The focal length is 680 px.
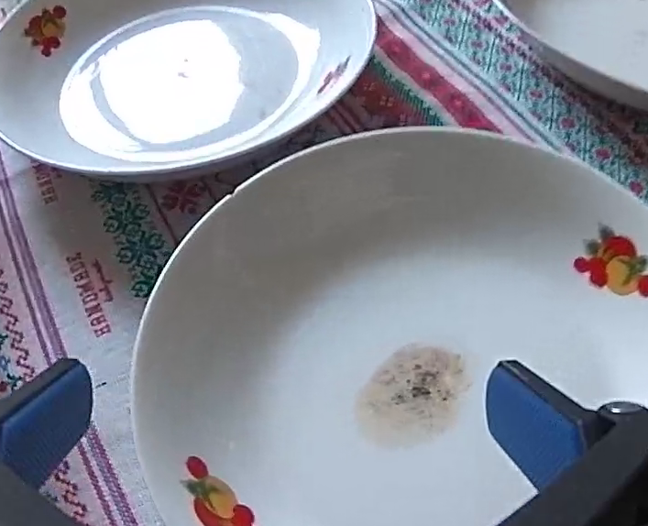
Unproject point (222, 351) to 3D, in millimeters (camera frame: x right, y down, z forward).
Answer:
(-31, 27, 206)

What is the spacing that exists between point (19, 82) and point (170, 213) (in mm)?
105

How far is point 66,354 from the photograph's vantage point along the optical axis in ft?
0.74

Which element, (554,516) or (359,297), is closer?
(554,516)

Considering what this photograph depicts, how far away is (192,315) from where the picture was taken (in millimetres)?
203

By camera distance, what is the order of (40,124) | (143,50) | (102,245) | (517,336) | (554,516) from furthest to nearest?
(143,50), (40,124), (102,245), (517,336), (554,516)

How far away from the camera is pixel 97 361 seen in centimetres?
22.4

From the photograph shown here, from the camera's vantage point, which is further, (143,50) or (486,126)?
(143,50)

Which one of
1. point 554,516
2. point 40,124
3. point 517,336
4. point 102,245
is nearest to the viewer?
point 554,516

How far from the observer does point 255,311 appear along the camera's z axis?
21.6cm

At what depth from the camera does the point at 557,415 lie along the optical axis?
0.12 meters

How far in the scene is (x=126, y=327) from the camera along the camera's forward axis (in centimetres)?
23.1

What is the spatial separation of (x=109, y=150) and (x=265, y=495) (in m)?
0.16

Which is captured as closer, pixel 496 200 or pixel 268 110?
pixel 496 200

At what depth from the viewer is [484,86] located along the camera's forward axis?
11.85 inches

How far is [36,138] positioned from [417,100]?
0.547 feet

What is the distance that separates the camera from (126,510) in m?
0.19

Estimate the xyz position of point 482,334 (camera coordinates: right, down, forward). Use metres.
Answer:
(0.052, 0.024, 0.222)

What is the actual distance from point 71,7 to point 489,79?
21.3cm

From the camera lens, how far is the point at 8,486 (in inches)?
3.02

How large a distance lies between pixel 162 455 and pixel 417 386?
0.268 ft

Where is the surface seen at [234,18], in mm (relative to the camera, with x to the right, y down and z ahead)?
(-46, -125, 333)

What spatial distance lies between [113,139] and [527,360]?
19.1 centimetres
